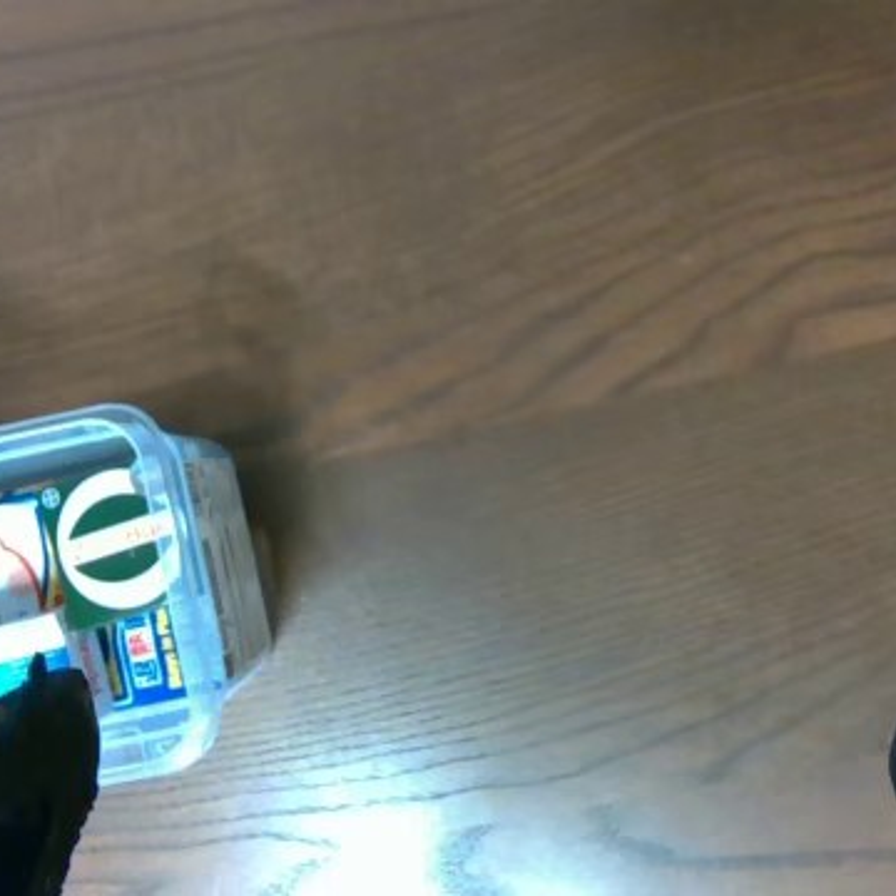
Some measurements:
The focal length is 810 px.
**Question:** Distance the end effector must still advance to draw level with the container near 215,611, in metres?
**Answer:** Roughly 0.181 m ahead of the tips.

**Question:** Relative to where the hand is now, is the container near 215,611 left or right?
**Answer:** Hmm, left.

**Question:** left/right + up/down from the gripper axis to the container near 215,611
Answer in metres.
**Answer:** It's 0.107 m to the left and 0.115 m down.

